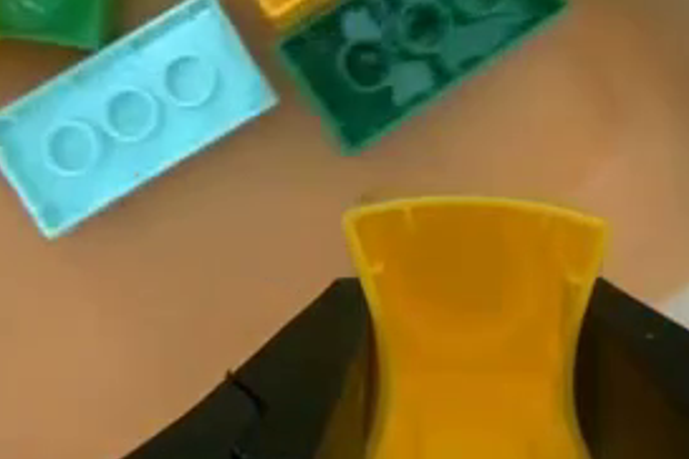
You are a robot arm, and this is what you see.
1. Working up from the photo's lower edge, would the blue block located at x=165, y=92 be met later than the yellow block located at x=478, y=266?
yes
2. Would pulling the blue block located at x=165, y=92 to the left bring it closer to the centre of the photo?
no
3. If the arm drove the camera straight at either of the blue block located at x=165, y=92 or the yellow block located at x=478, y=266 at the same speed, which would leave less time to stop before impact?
the yellow block
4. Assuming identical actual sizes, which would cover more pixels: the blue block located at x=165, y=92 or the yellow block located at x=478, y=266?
the yellow block
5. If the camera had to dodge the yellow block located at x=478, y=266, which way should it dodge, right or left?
left
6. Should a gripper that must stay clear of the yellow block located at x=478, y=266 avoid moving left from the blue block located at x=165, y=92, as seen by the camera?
no
